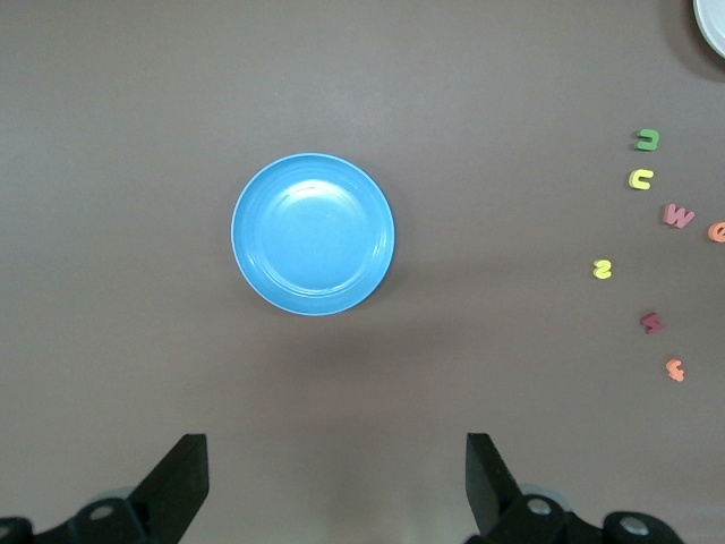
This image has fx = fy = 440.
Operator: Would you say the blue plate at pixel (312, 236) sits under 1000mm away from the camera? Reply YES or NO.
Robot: YES
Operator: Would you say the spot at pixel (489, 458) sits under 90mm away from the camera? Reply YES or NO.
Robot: NO
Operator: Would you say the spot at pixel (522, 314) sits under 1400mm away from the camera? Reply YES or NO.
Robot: YES
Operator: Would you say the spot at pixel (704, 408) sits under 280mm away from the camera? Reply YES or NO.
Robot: NO
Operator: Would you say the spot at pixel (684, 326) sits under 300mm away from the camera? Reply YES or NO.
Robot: NO
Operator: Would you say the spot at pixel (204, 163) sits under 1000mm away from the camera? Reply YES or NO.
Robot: YES
